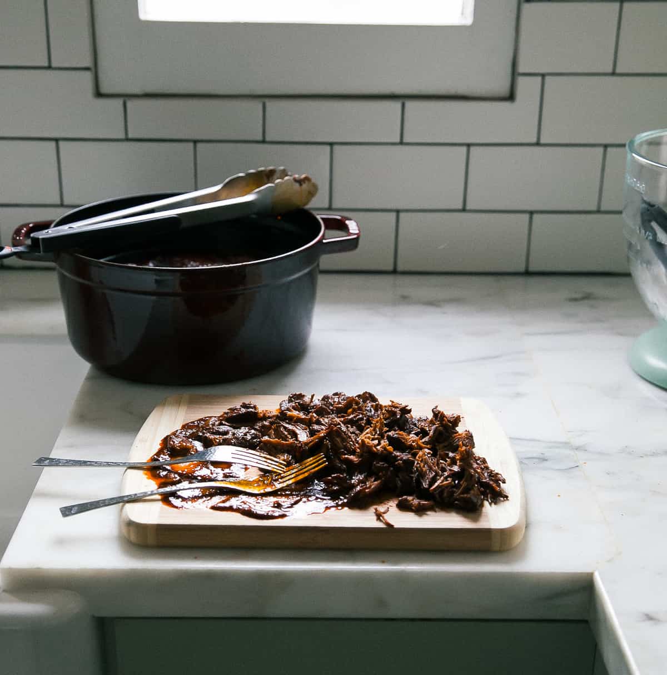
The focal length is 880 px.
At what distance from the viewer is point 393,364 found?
3.60ft

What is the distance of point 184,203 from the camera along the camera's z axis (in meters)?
1.09

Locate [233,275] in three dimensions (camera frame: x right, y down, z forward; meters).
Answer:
(-0.11, -0.07, 0.95)

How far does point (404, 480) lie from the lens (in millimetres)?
790

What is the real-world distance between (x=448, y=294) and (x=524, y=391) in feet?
1.07

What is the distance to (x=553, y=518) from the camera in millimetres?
796

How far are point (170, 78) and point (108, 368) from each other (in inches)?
20.0

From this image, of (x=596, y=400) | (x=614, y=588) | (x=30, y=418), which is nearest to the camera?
(x=614, y=588)

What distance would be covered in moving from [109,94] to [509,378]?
73cm

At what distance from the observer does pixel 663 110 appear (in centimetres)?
132

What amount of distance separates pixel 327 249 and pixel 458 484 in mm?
395

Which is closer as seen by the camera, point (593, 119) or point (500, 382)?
point (500, 382)

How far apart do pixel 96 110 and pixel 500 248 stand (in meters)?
0.65

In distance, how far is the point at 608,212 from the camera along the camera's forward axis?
1.37m

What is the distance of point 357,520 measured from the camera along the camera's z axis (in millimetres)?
747

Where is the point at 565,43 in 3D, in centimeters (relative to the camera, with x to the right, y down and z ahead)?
(34, -43, 128)

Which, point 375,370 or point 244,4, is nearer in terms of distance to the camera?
point 375,370

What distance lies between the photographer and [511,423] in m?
0.96

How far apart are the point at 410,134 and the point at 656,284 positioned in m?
0.47

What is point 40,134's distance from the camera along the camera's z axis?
131 centimetres

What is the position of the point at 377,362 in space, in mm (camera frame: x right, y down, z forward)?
(55, 31, 1101)

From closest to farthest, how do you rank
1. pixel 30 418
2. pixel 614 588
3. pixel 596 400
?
pixel 614 588 < pixel 596 400 < pixel 30 418

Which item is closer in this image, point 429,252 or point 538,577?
point 538,577
